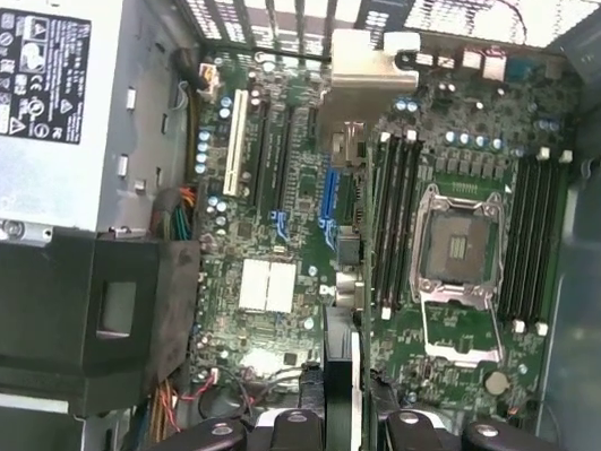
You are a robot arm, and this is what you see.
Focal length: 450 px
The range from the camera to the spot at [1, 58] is 0.24 m.
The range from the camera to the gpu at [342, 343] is 0.14 m.
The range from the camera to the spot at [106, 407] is 0.25 m.
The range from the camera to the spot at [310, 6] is 0.30 m.
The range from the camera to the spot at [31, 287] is 0.24 m.
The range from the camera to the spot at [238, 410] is 0.38 m.
